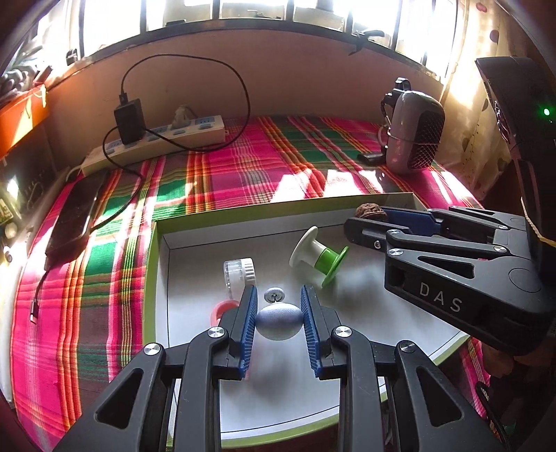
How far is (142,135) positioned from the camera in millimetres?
268

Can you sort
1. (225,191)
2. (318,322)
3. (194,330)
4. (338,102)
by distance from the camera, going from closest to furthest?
1. (318,322)
2. (194,330)
3. (225,191)
4. (338,102)

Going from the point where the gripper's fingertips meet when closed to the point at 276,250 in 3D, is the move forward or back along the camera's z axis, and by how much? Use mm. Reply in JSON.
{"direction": "forward", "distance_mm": 41}

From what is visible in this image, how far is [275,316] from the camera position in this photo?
0.337 feet

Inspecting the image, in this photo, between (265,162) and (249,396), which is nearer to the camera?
(249,396)

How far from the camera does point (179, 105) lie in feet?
1.07

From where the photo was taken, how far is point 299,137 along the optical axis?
0.33 metres

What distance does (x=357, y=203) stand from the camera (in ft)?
0.59

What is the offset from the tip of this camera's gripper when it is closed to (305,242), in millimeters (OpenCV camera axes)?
(19, -31, 11)

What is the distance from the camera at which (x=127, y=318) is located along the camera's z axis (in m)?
0.12

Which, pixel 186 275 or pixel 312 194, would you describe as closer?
pixel 186 275

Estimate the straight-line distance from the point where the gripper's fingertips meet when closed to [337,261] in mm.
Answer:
42

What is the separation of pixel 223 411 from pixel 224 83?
0.46 metres

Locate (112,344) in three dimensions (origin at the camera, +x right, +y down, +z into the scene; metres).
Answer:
(-0.122, 0.079, 0.107)

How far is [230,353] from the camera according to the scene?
0.07m

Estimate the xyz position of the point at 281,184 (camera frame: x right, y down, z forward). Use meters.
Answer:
(0.005, -0.058, 0.234)

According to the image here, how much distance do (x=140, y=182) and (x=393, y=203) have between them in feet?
0.98

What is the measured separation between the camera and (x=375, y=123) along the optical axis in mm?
460

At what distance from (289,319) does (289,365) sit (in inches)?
1.58

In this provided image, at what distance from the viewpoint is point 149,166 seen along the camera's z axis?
0.26 m

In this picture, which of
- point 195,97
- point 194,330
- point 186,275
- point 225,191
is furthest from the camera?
point 195,97

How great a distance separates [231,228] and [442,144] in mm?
752

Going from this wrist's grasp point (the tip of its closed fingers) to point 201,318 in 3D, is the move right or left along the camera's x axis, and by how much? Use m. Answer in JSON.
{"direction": "left", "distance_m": 0.051}

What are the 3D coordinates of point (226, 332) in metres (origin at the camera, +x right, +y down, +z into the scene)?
(-0.020, 0.038, 0.077)

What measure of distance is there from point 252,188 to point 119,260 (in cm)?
15.4

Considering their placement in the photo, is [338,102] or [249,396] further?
[338,102]

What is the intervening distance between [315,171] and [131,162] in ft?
0.90
